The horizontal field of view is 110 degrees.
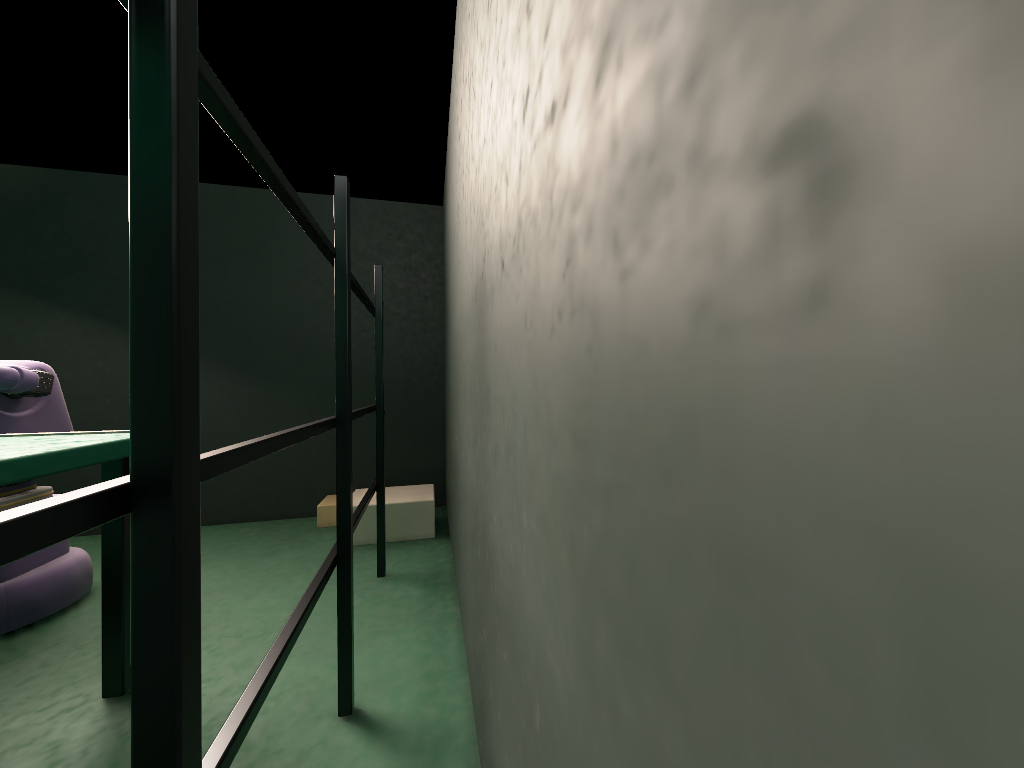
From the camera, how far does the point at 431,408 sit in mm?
2932

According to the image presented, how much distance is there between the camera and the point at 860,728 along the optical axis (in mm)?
100

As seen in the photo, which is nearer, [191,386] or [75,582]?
[191,386]

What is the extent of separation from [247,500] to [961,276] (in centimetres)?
337.7

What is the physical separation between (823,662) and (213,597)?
2349 mm

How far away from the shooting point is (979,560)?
78 mm

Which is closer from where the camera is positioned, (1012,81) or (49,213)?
(1012,81)

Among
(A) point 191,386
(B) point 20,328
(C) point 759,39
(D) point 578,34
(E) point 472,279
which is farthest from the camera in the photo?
(B) point 20,328

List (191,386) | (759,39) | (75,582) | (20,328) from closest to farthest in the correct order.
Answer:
(759,39) → (191,386) → (75,582) → (20,328)

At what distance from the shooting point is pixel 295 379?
271.7 cm

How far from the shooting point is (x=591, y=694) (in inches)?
10.68

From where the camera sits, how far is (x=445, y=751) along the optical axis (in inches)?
37.81

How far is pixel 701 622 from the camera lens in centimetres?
15.9

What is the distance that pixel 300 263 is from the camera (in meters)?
2.73

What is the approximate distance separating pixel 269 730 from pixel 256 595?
0.85 meters

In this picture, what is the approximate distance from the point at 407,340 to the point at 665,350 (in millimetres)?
2883

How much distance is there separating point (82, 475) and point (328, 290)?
6.601 ft

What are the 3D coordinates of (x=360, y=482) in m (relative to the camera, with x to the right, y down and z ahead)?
(-1.173, 0.763, 2.809)

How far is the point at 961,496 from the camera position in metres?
0.08

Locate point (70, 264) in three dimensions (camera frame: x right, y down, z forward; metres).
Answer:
(-2.953, -0.799, 2.426)

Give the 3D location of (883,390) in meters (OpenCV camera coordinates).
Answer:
(0.097, 0.002, 0.094)

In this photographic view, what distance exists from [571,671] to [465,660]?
123.2 centimetres

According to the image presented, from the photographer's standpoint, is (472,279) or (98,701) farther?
(98,701)
